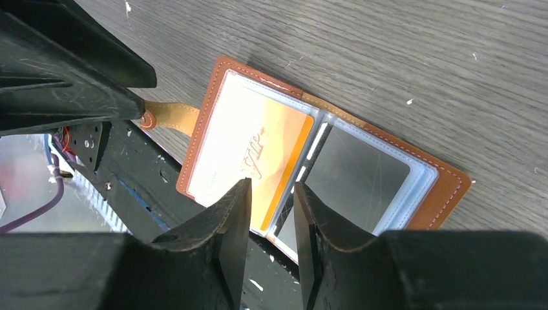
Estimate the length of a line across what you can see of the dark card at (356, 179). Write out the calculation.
True span ~ 4.6 cm
Endpoints: (318, 157), (391, 200)
Span in pixels = sqrt((391 - 318)**2 + (200 - 157)**2) = 85 px
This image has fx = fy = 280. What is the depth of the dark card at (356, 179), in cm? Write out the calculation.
Depth = focal length * true span / span in pixels = 280 * 4.6 / 85 = 15.2 cm
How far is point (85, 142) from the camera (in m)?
0.320
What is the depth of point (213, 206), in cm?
10.3
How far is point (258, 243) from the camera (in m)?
0.211
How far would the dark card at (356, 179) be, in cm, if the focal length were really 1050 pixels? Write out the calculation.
Depth = focal length * true span / span in pixels = 1050 * 4.6 / 85 = 56.8 cm
